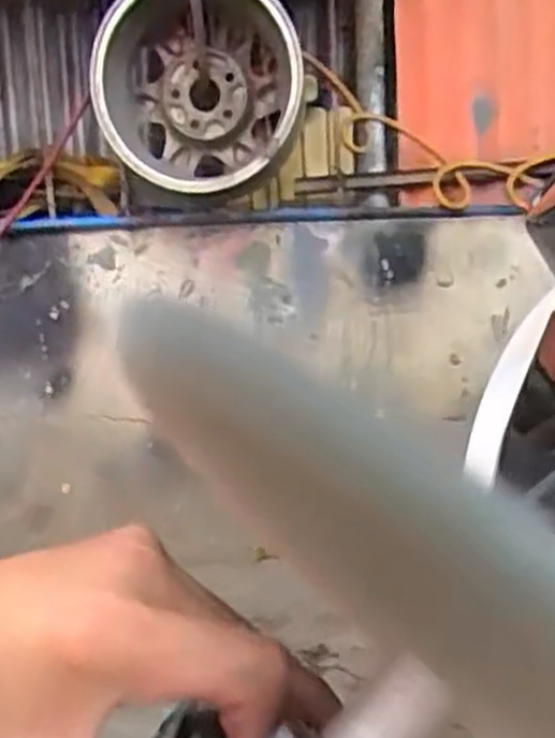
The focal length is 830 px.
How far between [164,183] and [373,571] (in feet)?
4.626

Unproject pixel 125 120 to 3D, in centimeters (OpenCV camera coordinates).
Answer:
(-27.4, -43.1, 155.5)

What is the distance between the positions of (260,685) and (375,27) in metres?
1.533

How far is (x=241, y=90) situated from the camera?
1476 mm

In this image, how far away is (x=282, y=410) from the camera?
0.153m

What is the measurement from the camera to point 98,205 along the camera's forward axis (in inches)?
61.47

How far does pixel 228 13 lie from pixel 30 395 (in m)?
0.728

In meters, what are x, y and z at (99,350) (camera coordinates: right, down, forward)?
(-0.322, -0.026, 1.507)

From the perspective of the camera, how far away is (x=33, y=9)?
1581mm

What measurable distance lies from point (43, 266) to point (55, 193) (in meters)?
0.134

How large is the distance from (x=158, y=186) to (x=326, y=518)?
55.80 inches

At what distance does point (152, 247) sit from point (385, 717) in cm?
136.4

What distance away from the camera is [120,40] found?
5.146ft

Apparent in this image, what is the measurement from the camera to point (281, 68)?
1473 millimetres

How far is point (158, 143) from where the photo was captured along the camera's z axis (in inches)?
60.93

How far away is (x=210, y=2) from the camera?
1.466m

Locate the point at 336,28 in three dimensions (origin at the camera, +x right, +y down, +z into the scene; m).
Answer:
(0.104, -0.598, 1.599)

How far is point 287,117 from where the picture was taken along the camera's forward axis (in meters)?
1.479
